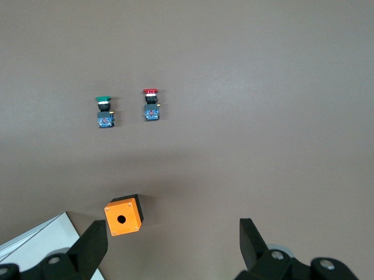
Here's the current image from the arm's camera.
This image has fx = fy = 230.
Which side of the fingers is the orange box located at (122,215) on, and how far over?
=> Looks like 15.0 centimeters to the left.
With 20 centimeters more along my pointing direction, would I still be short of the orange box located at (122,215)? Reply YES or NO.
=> YES
